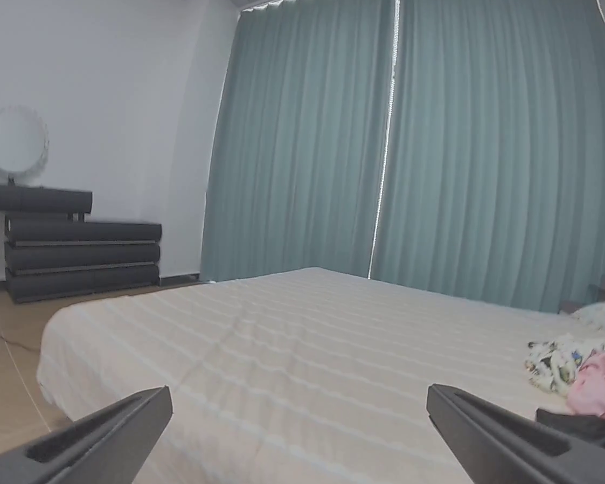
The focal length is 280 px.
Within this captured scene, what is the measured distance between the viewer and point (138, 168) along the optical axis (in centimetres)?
221.6

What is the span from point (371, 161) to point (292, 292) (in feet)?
4.195

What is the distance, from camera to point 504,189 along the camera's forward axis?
156.7cm

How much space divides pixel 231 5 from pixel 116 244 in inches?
103.09

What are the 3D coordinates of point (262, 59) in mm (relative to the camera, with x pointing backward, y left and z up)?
(-2367, 372, 1729)

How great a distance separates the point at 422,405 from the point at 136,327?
59.9cm

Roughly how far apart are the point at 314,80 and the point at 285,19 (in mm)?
834

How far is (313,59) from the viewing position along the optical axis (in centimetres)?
214.2

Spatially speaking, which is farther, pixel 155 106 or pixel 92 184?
pixel 155 106

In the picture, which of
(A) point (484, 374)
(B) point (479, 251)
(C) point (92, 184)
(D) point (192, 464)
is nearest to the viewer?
(D) point (192, 464)

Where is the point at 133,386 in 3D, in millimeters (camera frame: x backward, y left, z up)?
(-357, 260, -221)

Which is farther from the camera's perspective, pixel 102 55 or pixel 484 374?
pixel 102 55

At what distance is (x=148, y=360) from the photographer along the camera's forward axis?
436mm

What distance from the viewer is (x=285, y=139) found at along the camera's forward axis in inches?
88.99

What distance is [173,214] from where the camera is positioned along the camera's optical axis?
2.327m

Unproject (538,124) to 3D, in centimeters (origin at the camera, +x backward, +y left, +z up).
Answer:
(-144.0, -155.2, 78.7)

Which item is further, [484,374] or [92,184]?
[92,184]

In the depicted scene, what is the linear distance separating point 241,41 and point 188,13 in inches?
23.30

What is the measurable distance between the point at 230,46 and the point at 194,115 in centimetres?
92.0

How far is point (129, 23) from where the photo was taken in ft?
5.850

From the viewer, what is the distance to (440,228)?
1757 millimetres

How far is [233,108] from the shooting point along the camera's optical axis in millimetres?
2501

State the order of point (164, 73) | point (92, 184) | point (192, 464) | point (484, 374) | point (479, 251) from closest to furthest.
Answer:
point (192, 464)
point (484, 374)
point (479, 251)
point (92, 184)
point (164, 73)
